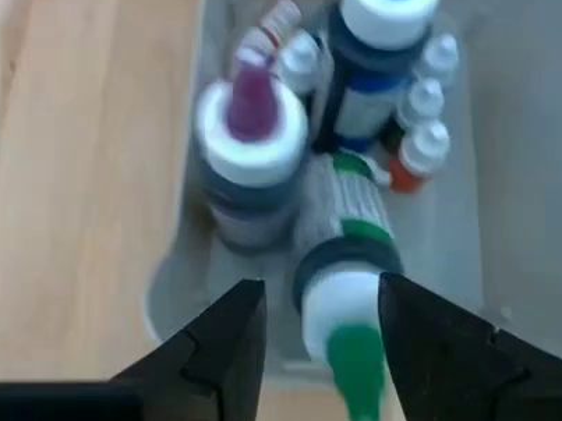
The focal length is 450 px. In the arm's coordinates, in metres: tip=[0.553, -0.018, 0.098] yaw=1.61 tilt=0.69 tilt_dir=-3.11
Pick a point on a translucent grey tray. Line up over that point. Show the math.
Translucent grey tray: pixel (557, 211)
Where the gripper would land: (321, 294)
Error right in the picture ≈ 0.090 m
Error up in the picture ≈ 0.035 m
Picture right, in the arm's axes = (cos(yaw), sin(yaw)) = (cos(1.61), sin(1.61)) = (-0.039, 0.999)
Picture up, in the arm's axes = (-sin(yaw), cos(yaw)) = (-0.999, -0.039)
Move = error right * picture right + error up * picture up = 0.090 * (-0.039, 0.999) + 0.035 * (-0.999, -0.039) = (-0.038, 0.089) m
Goal = tip + move = (0.553, -0.018) + (-0.038, 0.089) = (0.515, 0.071) m
Length of the move = sqrt((-0.038)^2 + 0.089^2) = 0.097 m
Lined up already (within 0.02 m)? 0.097 >= 0.02, so no
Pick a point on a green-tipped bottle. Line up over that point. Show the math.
Green-tipped bottle: pixel (346, 287)
Where the gripper would land: (321, 294)
Error right in the picture ≈ 0.007 m
Error up in the picture ≈ 0.002 m
Picture right, in the arm's axes = (cos(yaw), sin(yaw)) = (cos(1.61), sin(1.61)) = (-0.039, 0.999)
Picture up, in the arm's axes = (-sin(yaw), cos(yaw)) = (-0.999, -0.039)
Move = error right * picture right + error up * picture up = 0.007 * (-0.039, 0.999) + 0.002 * (-0.999, -0.039) = (-0.002, 0.007) m
Goal = tip + move = (0.553, -0.018) + (-0.002, 0.007) = (0.551, -0.011) m
Length of the move = sqrt((-0.002)^2 + 0.007^2) = 0.007 m
Lined up already (within 0.02 m)? 0.007 < 0.02, so yes
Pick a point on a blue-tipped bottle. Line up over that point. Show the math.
Blue-tipped bottle: pixel (388, 23)
Where the gripper would land: (321, 294)
Error right in the picture ≈ 0.021 m
Error up in the picture ≈ 0.076 m
Picture right, in the arm's axes = (cos(yaw), sin(yaw)) = (cos(1.61), sin(1.61)) = (-0.039, 0.999)
Picture up, in the arm's axes = (-sin(yaw), cos(yaw)) = (-0.999, -0.039)
Move = error right * picture right + error up * picture up = 0.021 * (-0.039, 0.999) + 0.076 * (-0.999, -0.039) = (-0.077, 0.018) m
Goal = tip + move = (0.553, -0.018) + (-0.077, 0.018) = (0.476, 0.000) m
Length of the move = sqrt((-0.077)^2 + 0.018^2) = 0.079 m
Lined up already (within 0.02 m)? 0.079 >= 0.02, so no
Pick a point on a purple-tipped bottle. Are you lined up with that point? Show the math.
Purple-tipped bottle: pixel (251, 156)
Where the gripper would land: (321, 294)
Error right in the picture ≈ -0.018 m
Error up in the picture ≈ 0.033 m
Picture right, in the arm's axes = (cos(yaw), sin(yaw)) = (cos(1.61), sin(1.61)) = (-0.039, 0.999)
Picture up, in the arm's axes = (-sin(yaw), cos(yaw)) = (-0.999, -0.039)
Move = error right * picture right + error up * picture up = -0.018 * (-0.039, 0.999) + 0.033 * (-0.999, -0.039) = (-0.032, -0.019) m
Goal = tip + move = (0.553, -0.018) + (-0.032, -0.019) = (0.521, -0.037) m
Length of the move = sqrt((-0.032)^2 + (-0.019)^2) = 0.037 m
Lined up (within 0.02 m)? 0.037 >= 0.02, so no
